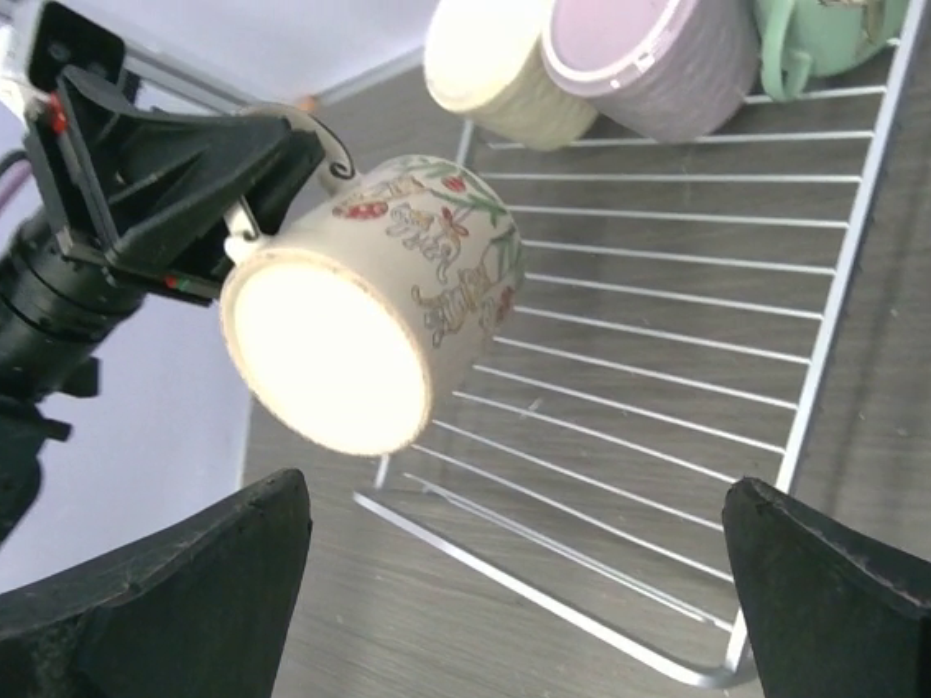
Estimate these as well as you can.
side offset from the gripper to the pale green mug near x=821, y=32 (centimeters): right: 14.8
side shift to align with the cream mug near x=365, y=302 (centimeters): left: 5.8
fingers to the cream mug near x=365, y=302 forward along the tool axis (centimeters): 11.9
